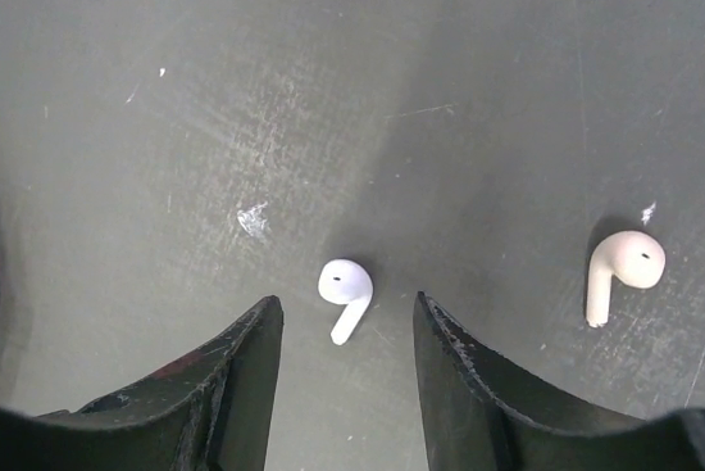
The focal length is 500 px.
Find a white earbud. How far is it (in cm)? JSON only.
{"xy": [632, 257], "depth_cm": 13.9}
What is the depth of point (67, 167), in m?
0.203
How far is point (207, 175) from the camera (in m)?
0.185
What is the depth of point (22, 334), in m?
0.232
